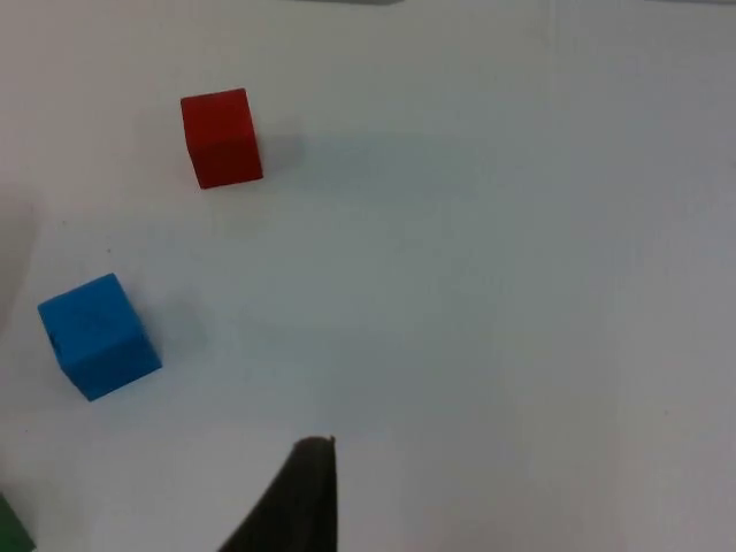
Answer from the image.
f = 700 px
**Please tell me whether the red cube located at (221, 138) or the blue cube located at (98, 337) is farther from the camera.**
The farther one is the red cube.

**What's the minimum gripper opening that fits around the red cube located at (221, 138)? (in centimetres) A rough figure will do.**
About 5 centimetres.

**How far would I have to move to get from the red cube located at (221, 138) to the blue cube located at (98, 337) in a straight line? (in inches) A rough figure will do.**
I get 7 inches.

